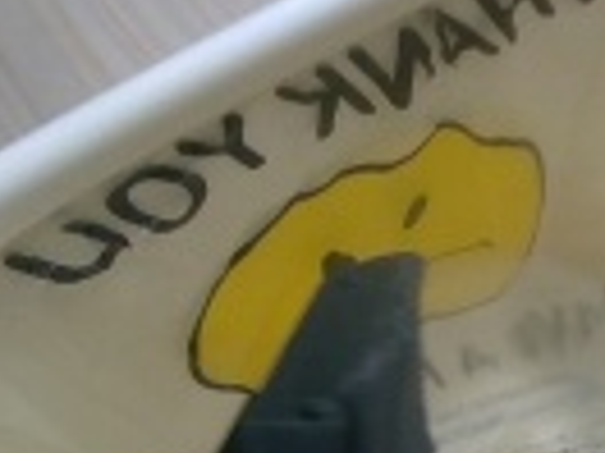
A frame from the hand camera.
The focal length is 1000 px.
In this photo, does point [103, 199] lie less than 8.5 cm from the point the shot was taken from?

no

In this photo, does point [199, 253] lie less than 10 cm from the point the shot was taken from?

no

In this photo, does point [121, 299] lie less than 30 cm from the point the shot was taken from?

yes

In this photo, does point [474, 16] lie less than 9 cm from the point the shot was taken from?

no

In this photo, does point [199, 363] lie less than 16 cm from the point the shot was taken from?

no

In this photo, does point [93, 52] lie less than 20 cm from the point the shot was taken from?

no

